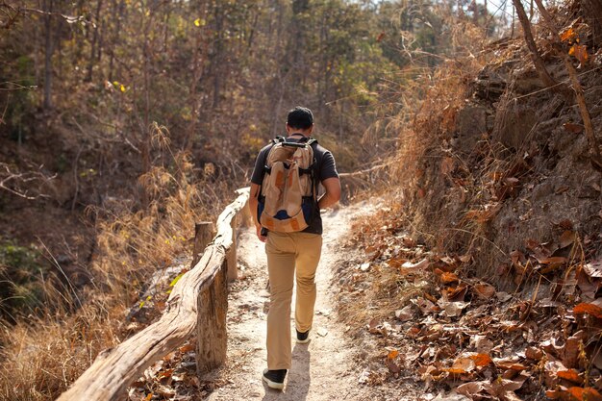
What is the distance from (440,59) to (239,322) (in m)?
4.18

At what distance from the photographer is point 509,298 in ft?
12.1

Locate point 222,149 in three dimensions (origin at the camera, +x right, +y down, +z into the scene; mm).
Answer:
(-3249, -2113, 20797)

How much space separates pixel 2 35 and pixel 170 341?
4573mm

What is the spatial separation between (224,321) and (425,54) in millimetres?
4278

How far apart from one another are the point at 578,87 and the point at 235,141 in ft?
60.8

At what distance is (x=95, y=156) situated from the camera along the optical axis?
1862 cm

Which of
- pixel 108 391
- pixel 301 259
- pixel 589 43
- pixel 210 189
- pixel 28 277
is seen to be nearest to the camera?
pixel 108 391

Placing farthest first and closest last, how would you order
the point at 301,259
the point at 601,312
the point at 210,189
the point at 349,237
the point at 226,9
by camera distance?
the point at 226,9 > the point at 210,189 > the point at 349,237 > the point at 301,259 > the point at 601,312

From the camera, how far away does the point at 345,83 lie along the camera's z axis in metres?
24.2

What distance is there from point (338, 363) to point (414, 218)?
2.25 metres

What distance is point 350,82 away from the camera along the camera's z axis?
933 inches

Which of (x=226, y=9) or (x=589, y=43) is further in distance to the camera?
(x=226, y=9)

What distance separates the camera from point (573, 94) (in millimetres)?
4395

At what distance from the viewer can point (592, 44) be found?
4527mm

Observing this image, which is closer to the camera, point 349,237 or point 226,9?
point 349,237

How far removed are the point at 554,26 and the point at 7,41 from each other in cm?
1934

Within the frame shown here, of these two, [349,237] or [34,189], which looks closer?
[349,237]

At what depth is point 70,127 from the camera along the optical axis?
18844 millimetres

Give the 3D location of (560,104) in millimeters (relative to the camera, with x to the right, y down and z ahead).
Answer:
(2355, -874, 4559)

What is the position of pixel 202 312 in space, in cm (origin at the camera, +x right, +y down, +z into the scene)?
(-77, 87, 391)

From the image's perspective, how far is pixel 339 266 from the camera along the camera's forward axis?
21.4 ft

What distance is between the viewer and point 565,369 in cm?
264
